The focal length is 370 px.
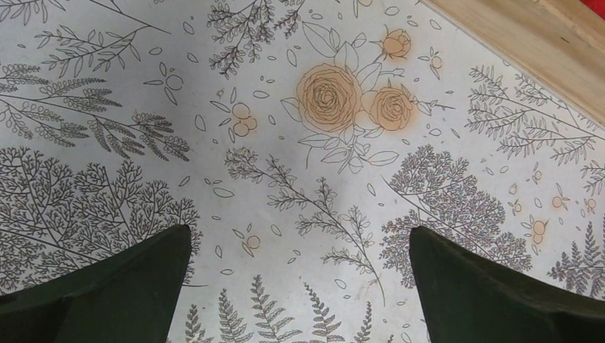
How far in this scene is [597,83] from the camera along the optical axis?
0.739 ft

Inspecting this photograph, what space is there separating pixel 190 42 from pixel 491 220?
8.55 inches

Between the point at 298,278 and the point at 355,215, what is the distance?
50mm

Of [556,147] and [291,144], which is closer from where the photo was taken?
[291,144]

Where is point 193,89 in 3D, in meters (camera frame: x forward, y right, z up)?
(0.193, -0.057, 0.043)

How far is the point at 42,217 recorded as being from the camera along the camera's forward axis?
0.573ft

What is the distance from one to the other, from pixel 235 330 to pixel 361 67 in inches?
6.58

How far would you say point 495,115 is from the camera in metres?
0.24

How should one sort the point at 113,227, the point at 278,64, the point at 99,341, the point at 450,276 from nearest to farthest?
the point at 99,341
the point at 450,276
the point at 113,227
the point at 278,64

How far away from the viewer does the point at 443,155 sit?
0.764 ft

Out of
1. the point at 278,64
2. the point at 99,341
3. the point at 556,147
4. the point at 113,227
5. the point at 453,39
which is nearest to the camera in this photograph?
the point at 99,341

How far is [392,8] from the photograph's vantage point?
0.731 ft

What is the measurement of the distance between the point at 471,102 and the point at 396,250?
10.9 cm

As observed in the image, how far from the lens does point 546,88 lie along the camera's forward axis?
253mm

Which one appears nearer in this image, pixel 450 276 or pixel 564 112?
pixel 450 276

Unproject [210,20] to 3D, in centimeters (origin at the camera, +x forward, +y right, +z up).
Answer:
(19.5, -4.8, 7.9)

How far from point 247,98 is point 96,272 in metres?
0.13

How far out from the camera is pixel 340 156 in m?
0.21

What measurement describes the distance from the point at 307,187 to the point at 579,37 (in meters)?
0.17

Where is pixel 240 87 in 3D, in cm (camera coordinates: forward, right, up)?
(19.9, -3.3, 4.5)

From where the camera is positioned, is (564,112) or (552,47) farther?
(564,112)

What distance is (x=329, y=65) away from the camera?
0.21 meters

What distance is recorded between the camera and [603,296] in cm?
27.1
